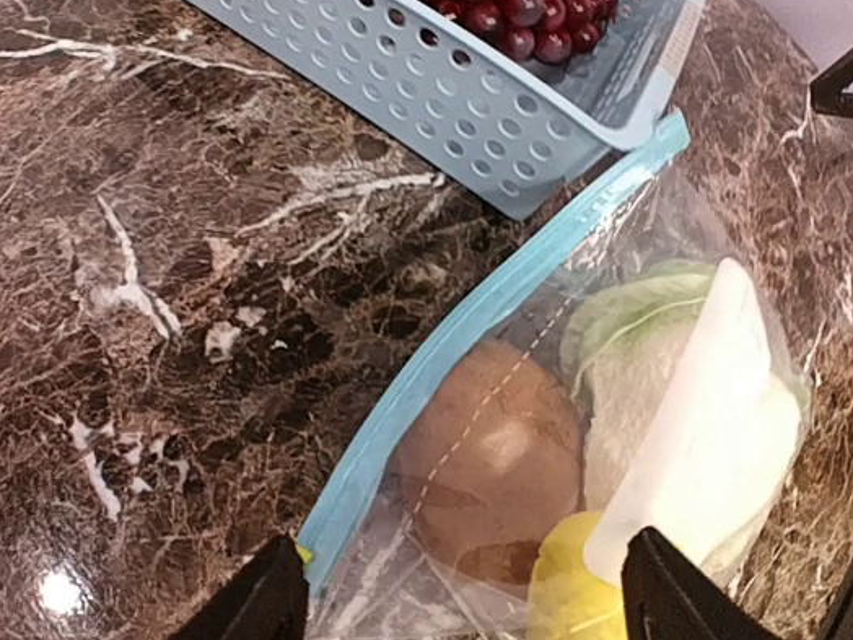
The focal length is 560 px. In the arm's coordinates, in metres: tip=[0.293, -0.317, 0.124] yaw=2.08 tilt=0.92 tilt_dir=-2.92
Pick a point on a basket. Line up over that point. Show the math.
Basket: pixel (511, 129)
Where the gripper would land: (359, 540)
Gap right in the picture ≈ 0.041 m
Gap up in the picture ≈ 0.149 m
Picture right, in the arm's axes = (cos(yaw), sin(yaw)) = (cos(2.08), sin(2.08)) = (-0.487, 0.873)
Picture up, in the arm's axes = (-sin(yaw), cos(yaw)) = (-0.873, -0.487)
Move = gap right × picture right + gap up × picture up = 0.041 × (-0.487, 0.873) + 0.149 × (-0.873, -0.487) = (-0.150, -0.037) m
Target = tip + move = (0.293, -0.317) + (-0.150, -0.037) = (0.143, -0.354) m
Distance to move = √((-0.150)² + (-0.037)²) = 0.154 m
Lined up to begin with (within 0.02 m)? 0.154 ≥ 0.02, so no
